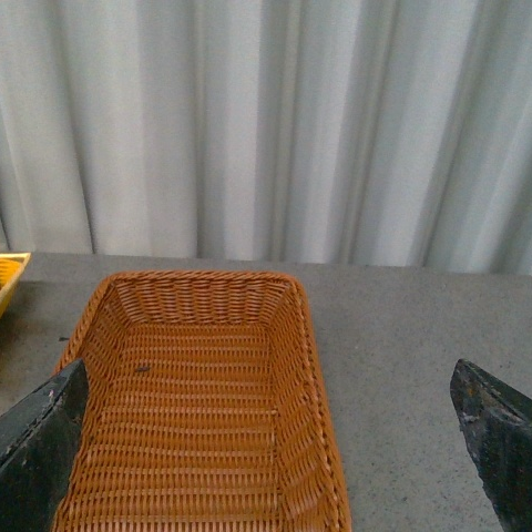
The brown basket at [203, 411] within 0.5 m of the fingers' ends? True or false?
True.
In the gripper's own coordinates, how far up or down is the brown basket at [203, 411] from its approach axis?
Down 0.262 m.
